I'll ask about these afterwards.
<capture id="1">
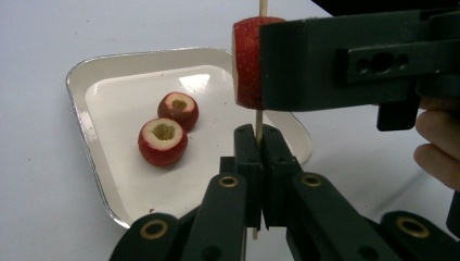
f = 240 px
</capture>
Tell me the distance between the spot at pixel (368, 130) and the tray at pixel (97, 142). Approximately 25.0 cm.
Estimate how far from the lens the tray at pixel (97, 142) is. Approximately 15.5 cm.
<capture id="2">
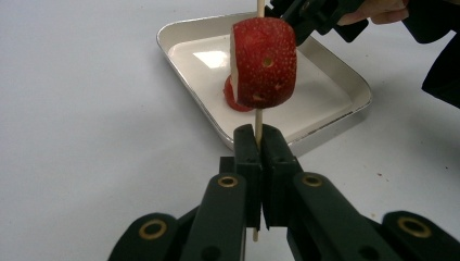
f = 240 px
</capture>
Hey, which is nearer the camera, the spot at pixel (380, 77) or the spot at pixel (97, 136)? The spot at pixel (97, 136).
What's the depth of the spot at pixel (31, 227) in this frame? Approximately 11.1 cm.
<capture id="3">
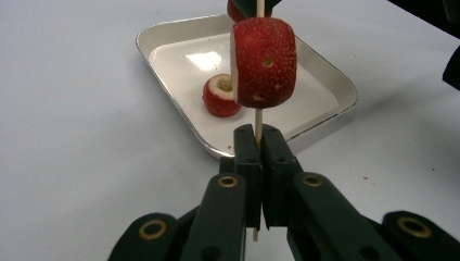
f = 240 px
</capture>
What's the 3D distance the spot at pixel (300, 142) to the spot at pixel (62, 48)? Approximately 20.6 cm.
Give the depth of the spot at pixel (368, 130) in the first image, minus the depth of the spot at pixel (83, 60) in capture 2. 6.0 cm.
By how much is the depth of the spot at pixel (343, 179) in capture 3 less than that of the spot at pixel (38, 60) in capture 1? 3.0 cm.
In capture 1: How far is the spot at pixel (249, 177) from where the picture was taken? Approximately 7.0 cm.
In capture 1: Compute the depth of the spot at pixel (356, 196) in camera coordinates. Approximately 18.5 cm.
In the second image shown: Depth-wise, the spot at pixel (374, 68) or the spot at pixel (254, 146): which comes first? The spot at pixel (254, 146).
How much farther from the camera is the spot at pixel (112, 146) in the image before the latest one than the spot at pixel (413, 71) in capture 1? 8.3 cm.
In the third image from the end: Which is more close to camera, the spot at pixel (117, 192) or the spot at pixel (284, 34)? The spot at pixel (284, 34).
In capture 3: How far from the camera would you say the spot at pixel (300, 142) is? Approximately 17.6 cm.
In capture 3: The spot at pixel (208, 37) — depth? Approximately 23.5 cm.
